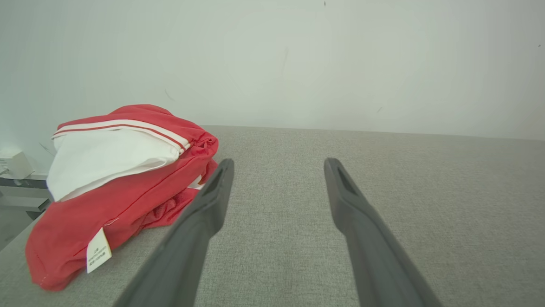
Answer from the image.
please estimate depth for pixel 361,49
I need it in inches. -> 21.6in
Tell me the distance between pixel 347,148 and pixel 165,126. I need it in inches. -> 11.4in
Between pixel 361,49 and pixel 467,68, what's the distance? I need it in inches. -> 11.3in
For this image, is the camera closer to pixel 364,283 or not, when compared with pixel 372,92? -> yes
Which one is closer up, pixel 467,68 or pixel 347,148? -> pixel 347,148
